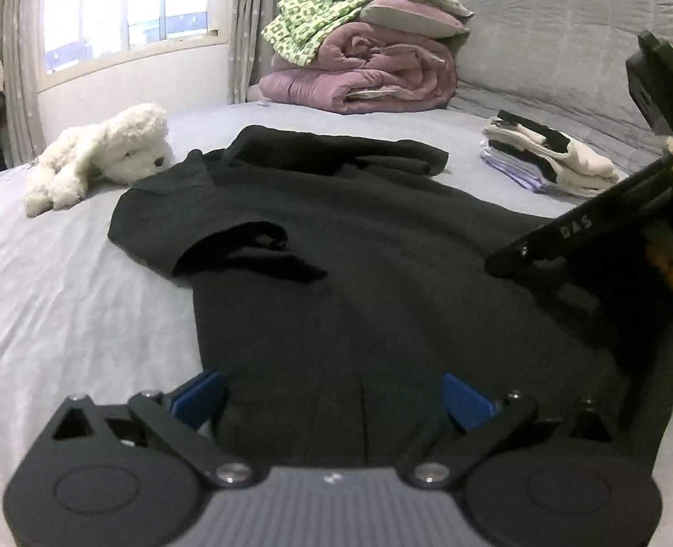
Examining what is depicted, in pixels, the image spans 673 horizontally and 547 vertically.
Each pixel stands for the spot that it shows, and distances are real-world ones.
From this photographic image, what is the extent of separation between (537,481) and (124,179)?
51.2 cm

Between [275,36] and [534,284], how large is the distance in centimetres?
120.9

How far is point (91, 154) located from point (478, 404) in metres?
0.496

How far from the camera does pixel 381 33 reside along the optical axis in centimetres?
82.6

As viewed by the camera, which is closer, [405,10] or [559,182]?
[559,182]

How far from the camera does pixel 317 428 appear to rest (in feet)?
0.384

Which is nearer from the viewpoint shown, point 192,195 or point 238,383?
point 238,383

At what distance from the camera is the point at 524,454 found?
0.058 meters

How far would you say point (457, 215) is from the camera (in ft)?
0.850

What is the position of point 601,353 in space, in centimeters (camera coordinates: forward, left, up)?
(13.9, -14.7, -4.1)

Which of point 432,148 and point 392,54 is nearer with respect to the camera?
point 432,148

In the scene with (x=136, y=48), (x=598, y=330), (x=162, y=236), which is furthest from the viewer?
(x=136, y=48)

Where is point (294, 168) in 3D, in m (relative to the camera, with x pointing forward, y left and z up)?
(0.350, 0.045, 0.114)

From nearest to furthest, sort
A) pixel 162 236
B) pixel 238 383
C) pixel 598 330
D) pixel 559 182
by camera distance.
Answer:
1. pixel 238 383
2. pixel 598 330
3. pixel 162 236
4. pixel 559 182

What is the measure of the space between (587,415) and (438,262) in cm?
14.5

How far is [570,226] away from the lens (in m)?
0.146

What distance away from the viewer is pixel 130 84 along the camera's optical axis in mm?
1683

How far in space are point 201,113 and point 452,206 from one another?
111.1 centimetres

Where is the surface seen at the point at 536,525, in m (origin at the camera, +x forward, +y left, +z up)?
(0.037, -0.034, -0.041)

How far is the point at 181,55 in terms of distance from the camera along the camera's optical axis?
68.95 inches

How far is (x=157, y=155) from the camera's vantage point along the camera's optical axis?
1.374 ft

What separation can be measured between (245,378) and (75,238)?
0.884 ft

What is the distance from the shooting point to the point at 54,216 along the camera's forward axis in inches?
12.76
